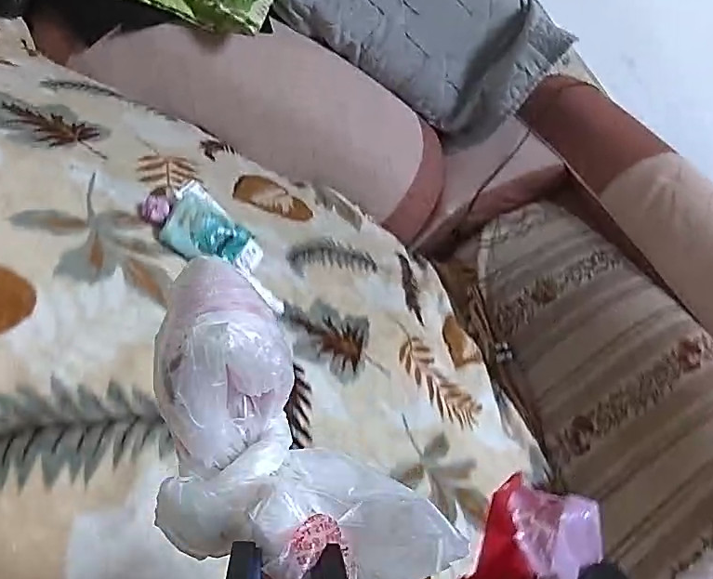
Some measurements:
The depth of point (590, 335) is 846 mm.
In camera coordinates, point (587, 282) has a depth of 916 mm.
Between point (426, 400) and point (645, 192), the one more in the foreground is point (426, 400).
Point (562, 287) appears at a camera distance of 935 mm.
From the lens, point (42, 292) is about 345 mm away.
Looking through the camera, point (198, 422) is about 113 mm away.
